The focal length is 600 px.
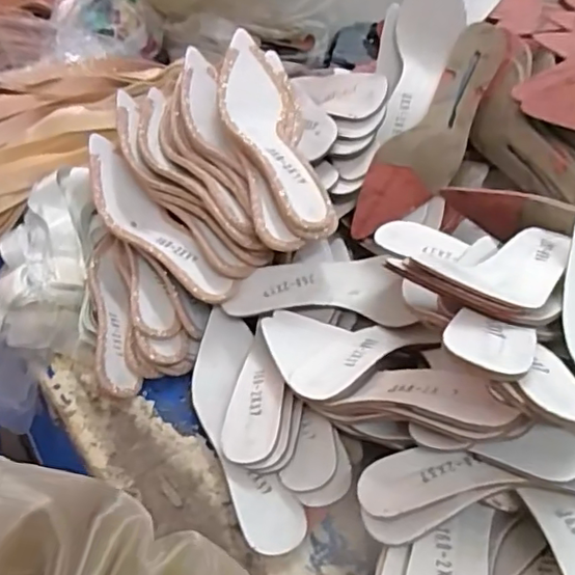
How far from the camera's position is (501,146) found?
58.7 centimetres

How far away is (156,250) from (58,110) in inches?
11.04

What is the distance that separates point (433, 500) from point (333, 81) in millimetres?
449

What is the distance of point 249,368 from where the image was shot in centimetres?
53.4

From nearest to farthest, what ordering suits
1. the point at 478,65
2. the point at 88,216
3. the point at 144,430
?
the point at 144,430 → the point at 478,65 → the point at 88,216

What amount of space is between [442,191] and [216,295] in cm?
23.9

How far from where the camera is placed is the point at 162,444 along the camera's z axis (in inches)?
20.78

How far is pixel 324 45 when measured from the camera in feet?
3.978

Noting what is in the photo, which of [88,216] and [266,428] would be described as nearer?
[266,428]

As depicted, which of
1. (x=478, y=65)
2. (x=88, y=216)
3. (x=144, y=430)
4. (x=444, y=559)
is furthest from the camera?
(x=88, y=216)

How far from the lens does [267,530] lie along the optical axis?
45.1 cm

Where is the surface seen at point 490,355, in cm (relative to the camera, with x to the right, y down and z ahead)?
(11.2, 3.8, 32.8)

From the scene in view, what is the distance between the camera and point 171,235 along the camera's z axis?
59.6 cm

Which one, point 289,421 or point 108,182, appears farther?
point 108,182

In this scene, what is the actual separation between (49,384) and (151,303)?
0.122 metres

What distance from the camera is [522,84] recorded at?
56.5cm

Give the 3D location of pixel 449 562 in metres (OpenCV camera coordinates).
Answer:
(0.102, 0.173, 0.370)

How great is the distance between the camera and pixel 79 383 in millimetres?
581

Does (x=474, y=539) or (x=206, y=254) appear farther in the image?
(x=206, y=254)

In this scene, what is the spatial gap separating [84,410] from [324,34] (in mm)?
932

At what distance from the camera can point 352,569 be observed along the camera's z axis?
17.52 inches

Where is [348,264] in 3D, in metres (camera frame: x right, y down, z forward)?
(0.058, -0.022, 0.572)

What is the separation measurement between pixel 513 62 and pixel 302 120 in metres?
0.212
